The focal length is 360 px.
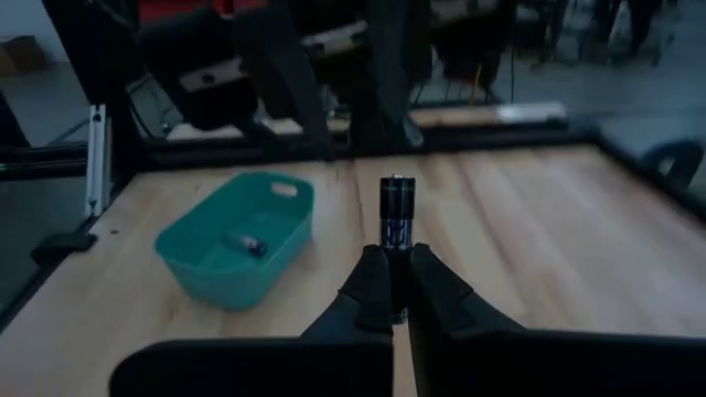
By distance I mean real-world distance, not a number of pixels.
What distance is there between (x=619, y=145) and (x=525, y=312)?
374 mm

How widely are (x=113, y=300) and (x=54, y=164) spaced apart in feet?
1.08

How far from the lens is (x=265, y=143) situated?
0.54 metres

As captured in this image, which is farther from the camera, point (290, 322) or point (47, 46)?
point (47, 46)

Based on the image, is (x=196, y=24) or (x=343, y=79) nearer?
(x=196, y=24)

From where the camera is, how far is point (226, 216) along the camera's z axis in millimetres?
403

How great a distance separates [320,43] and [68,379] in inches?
12.45

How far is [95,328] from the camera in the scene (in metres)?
0.32

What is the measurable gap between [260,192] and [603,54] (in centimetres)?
496.1

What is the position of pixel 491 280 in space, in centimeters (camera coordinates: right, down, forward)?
(13.2, 7.9, 34.9)

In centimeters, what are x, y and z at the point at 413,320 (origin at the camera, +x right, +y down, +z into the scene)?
(1.3, 2.8, 8.3)

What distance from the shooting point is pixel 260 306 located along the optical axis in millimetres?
331

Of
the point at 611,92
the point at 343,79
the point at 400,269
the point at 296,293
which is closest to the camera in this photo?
the point at 400,269

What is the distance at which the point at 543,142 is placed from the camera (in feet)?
1.89

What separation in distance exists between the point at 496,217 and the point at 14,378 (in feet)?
1.57

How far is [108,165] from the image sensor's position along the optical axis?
1.566 feet

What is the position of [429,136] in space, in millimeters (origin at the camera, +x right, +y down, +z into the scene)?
(120, -105, 586)

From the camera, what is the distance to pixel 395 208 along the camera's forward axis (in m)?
0.10

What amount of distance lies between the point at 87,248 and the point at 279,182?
0.23m

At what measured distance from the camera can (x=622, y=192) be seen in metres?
0.47

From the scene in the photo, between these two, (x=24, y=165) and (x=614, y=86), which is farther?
(x=614, y=86)

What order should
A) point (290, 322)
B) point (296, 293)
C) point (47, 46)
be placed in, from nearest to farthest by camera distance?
point (290, 322) < point (296, 293) < point (47, 46)

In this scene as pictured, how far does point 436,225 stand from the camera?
0.42m
